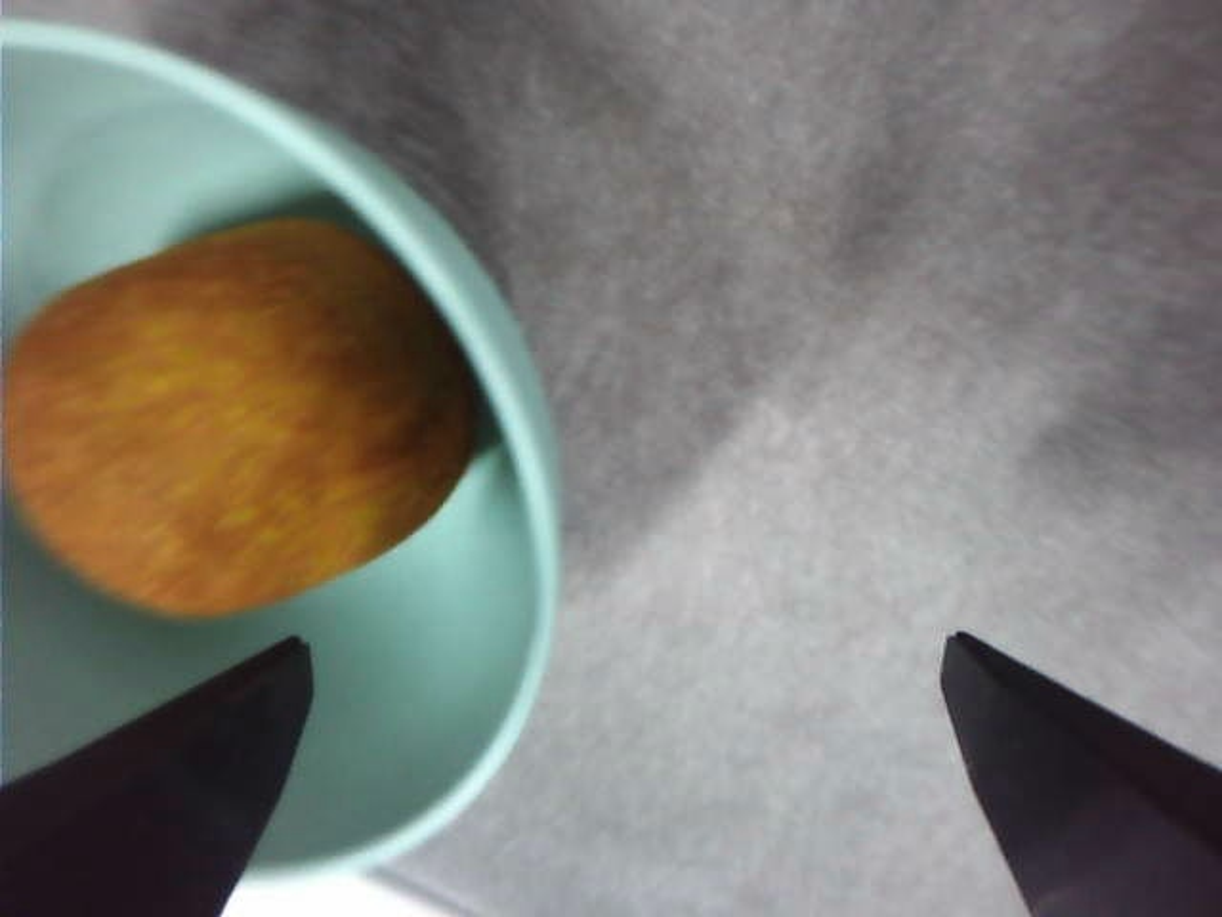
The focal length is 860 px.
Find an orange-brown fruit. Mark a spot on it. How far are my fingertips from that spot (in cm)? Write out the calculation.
Where the fingertips would meet: at (633, 662), depth ≈ 12.3 cm
Orange-brown fruit: at (228, 411), depth ≈ 11.9 cm
Ahead = object depth − fingertip depth = 11.9 − 12.3 = -0.4 cm
Right of the fingertips ≈ -5.6 cm
Down from the fingertips ≈ -3.6 cm
Total distance = √(ahead² + right² + down²) = √((-0.4)² + (-5.6)² + (-3.6)²) = 6.7 cm
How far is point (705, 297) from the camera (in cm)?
14.7
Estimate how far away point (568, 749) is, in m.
0.186
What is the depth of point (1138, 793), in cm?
8.1
